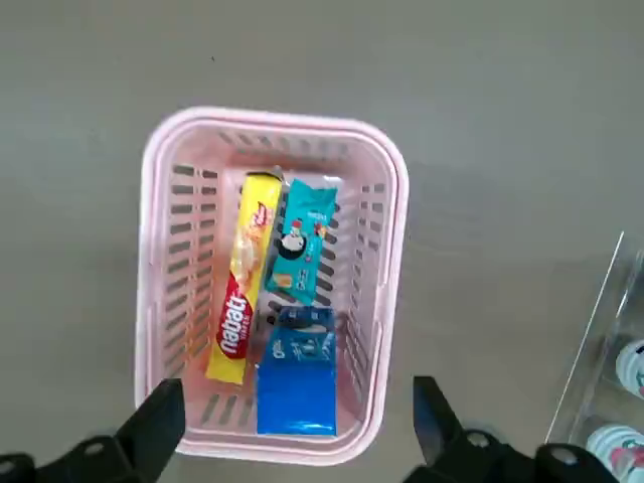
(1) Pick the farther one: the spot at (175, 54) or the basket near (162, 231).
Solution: the spot at (175, 54)
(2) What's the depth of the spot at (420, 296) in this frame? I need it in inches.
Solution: 17.9 in
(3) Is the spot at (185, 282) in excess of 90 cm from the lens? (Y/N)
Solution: N
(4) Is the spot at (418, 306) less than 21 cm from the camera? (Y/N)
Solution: N
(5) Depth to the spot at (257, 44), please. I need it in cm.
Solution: 42.0 cm
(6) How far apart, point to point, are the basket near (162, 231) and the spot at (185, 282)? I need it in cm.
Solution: 7.2 cm
